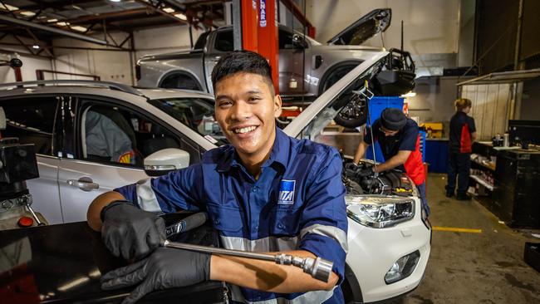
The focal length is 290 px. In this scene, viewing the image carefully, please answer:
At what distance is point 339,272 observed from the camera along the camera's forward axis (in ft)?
2.91

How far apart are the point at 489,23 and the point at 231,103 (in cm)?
969

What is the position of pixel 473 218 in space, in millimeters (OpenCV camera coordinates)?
(3106, 1018, 4367)

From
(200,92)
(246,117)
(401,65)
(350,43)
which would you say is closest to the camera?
(246,117)

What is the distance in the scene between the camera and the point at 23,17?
10227 millimetres

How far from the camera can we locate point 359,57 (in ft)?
15.7

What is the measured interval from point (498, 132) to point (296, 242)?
7.89 metres

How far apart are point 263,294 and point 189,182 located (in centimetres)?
57

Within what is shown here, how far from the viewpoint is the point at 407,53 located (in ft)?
13.4

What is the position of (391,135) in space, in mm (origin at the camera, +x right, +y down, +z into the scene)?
(1464, -195, 3449)

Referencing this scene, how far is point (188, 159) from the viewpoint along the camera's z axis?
1.81 metres

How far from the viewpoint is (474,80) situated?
5414 mm

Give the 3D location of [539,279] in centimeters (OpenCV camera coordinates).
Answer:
(256, 121, 272)

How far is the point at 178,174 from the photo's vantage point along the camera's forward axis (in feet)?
4.36

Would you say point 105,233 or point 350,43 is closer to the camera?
point 105,233

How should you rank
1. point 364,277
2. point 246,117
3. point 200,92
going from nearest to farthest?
1. point 246,117
2. point 364,277
3. point 200,92

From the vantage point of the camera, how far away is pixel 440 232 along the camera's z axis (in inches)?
154

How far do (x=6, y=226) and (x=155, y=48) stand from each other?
1332 centimetres

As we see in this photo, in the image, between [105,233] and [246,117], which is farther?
[246,117]

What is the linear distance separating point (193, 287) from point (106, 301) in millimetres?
196

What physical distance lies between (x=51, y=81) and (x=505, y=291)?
436 cm

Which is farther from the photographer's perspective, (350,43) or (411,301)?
(350,43)

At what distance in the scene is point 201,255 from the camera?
79cm
